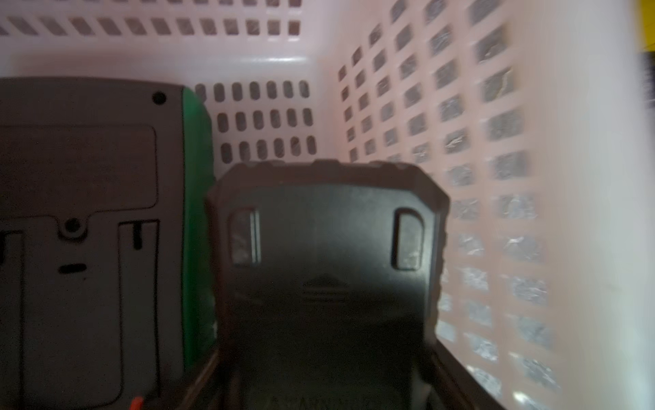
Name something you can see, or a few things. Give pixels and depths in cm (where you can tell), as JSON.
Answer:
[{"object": "black multimeter", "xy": [326, 265]}, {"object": "green-edged meter", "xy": [88, 213], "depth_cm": 8.5}]

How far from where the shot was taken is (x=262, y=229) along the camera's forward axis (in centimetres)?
6.1

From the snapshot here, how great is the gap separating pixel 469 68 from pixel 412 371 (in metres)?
0.084

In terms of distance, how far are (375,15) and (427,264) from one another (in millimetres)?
94

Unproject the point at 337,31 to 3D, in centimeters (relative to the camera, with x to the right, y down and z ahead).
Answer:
(0.6, -7.9, 11.4)

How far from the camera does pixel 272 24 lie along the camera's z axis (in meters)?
0.115

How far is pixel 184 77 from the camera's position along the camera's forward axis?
12.3 centimetres

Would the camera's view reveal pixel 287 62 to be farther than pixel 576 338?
Yes

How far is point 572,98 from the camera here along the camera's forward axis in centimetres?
4.9

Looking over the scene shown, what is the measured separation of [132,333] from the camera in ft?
0.277

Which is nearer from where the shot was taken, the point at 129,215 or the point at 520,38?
the point at 520,38

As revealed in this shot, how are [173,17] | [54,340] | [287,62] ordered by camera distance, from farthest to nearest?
[287,62]
[173,17]
[54,340]

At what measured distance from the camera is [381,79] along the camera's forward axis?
98mm

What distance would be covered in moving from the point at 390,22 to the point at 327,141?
6.2cm

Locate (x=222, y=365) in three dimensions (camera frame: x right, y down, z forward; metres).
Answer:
(-0.031, 0.046, 0.069)

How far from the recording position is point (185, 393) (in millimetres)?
61

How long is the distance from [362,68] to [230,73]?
0.240 feet

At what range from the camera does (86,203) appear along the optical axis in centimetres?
8.5
